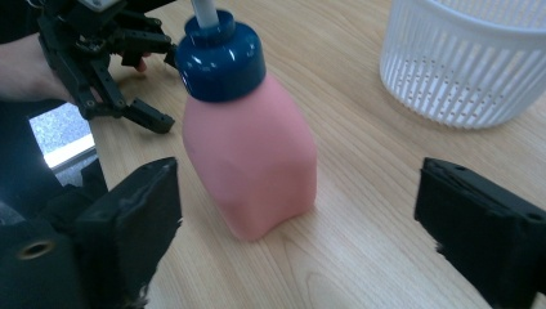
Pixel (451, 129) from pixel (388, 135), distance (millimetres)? 51 millimetres
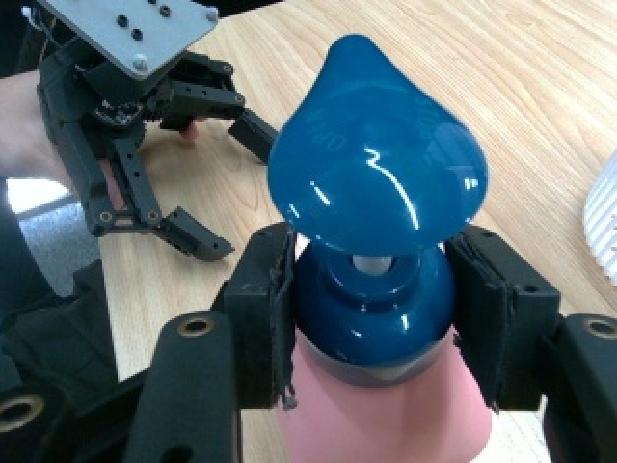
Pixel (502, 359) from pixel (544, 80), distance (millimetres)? 329 millimetres
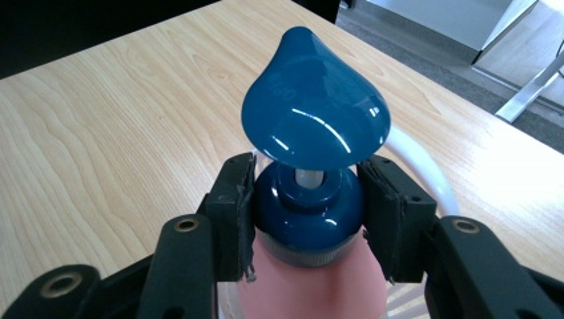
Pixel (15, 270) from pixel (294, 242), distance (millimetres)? 259 millimetres
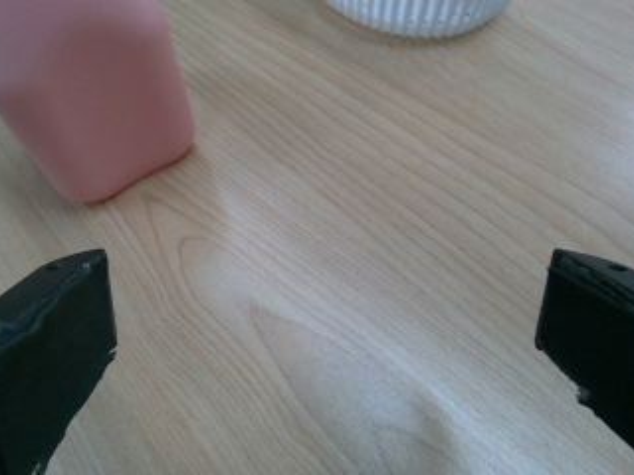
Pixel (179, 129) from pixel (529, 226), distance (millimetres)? 148 millimetres
